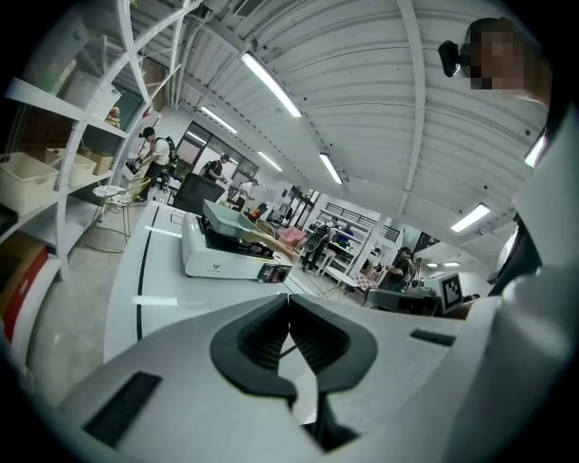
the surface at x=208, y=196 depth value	1.5 m
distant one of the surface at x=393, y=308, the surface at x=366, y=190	The surface at x=366, y=190
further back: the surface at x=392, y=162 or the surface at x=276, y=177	The surface at x=276, y=177
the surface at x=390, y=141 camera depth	1.7 m
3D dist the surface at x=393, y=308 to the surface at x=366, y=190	4.1 m
